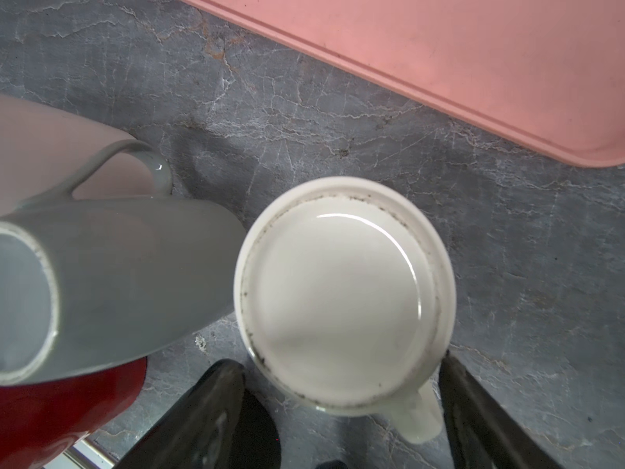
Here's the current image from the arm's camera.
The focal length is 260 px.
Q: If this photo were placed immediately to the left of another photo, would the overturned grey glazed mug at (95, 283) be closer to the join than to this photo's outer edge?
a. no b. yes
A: a
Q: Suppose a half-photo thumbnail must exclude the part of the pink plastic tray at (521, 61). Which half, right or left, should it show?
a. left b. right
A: a
